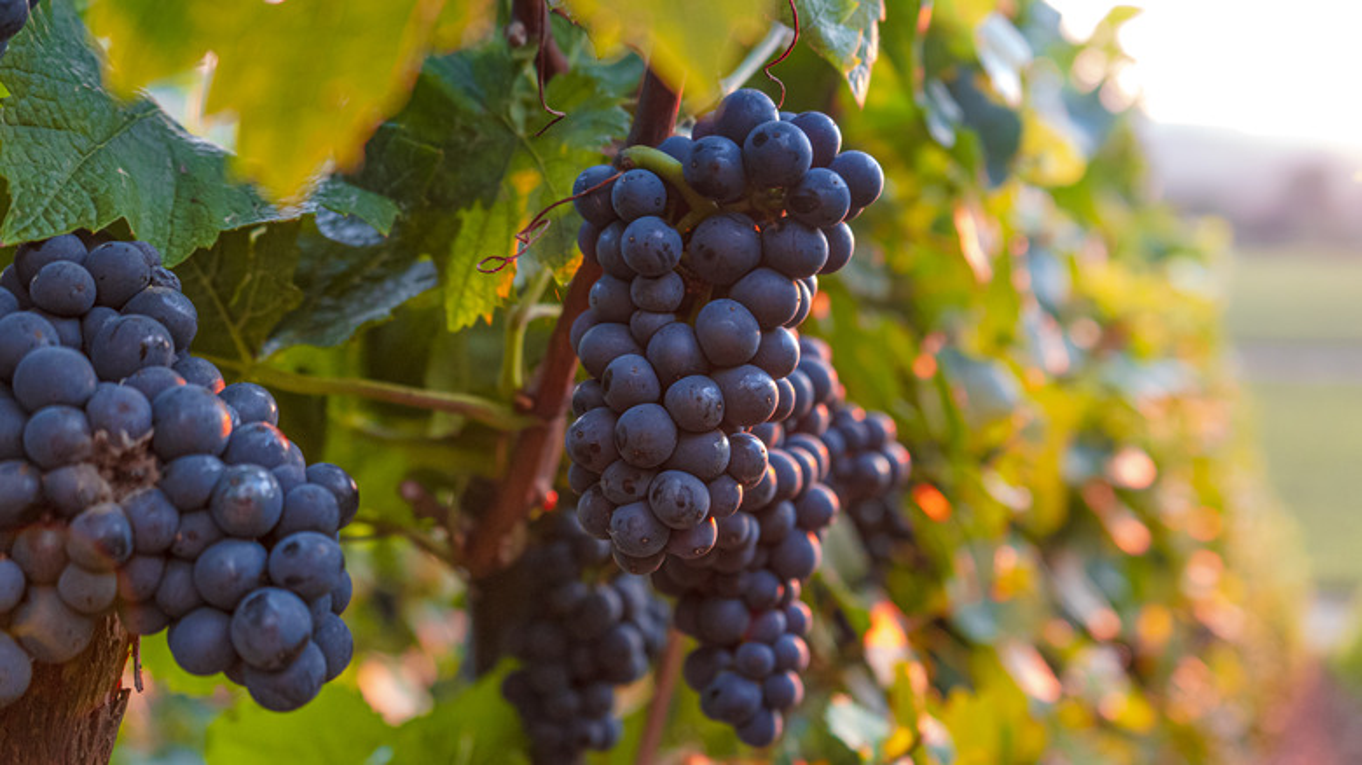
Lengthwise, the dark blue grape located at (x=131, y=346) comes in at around 16 millimeters.
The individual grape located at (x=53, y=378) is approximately 15 millimeters in width.
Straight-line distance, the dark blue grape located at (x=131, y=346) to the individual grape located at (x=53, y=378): 16 millimeters.
